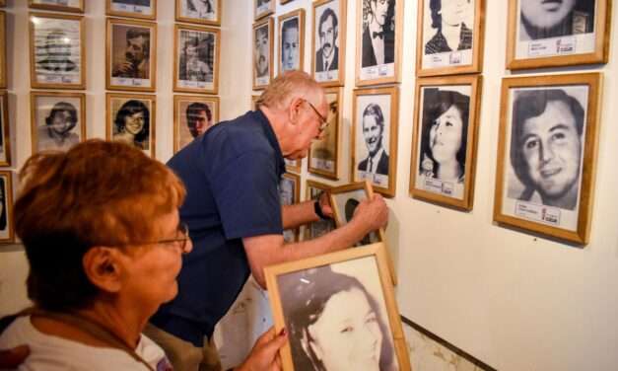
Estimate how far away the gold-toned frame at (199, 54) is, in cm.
251.6
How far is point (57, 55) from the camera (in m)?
2.27
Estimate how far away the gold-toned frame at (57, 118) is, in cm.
228.5
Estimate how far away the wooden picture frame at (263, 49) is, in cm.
241.0
